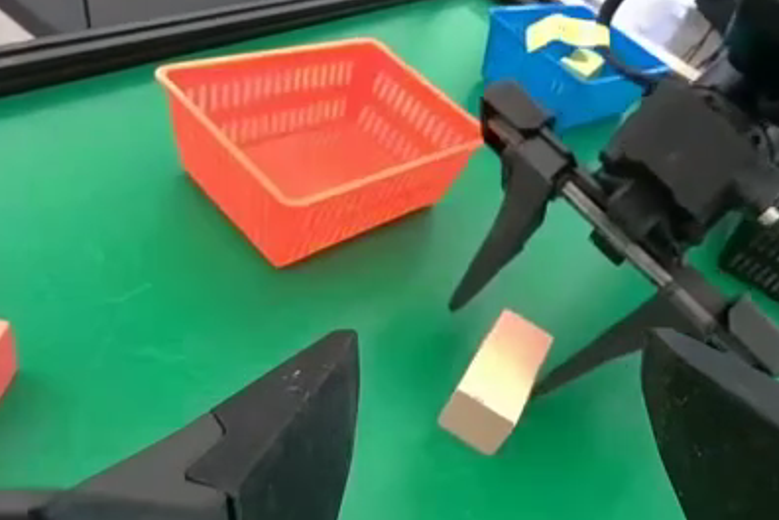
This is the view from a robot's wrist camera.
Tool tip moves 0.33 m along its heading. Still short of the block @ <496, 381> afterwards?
no
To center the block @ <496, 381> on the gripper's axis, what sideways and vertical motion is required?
right 0.014 m; down 0.100 m
